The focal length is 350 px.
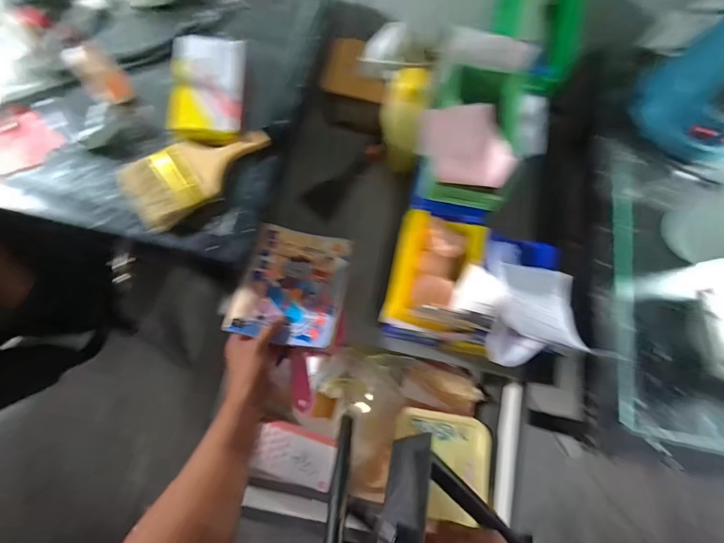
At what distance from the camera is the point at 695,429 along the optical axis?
426mm

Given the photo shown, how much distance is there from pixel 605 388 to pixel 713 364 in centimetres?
11.7

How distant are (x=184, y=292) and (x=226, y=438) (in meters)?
0.79

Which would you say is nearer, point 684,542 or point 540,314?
point 540,314

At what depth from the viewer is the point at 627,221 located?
491 millimetres

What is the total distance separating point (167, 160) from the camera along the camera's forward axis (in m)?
0.47

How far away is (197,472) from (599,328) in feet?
1.66

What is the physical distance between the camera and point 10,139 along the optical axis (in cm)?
47.5

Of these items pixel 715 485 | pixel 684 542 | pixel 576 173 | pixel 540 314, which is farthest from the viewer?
pixel 715 485

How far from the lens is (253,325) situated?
543 mm

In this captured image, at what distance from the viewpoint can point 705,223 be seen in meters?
0.46

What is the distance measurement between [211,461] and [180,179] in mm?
345

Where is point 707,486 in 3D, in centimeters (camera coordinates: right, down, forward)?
(111.5, 69.4, 113.4)

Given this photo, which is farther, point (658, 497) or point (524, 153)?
point (658, 497)

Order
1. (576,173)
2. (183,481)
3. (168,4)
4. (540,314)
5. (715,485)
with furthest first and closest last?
(715,485)
(576,173)
(168,4)
(540,314)
(183,481)

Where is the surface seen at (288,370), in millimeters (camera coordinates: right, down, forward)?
(-112, 150, 532)

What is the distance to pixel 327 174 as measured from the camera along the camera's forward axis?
2.451 feet

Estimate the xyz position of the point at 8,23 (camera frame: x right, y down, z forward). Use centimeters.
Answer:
(-50.1, -35.0, 49.8)

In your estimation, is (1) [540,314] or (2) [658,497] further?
(2) [658,497]

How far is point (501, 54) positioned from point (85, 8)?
60.4 centimetres

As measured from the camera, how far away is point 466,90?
0.47 meters

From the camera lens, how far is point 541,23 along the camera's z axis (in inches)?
21.63

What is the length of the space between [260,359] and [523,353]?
0.35m
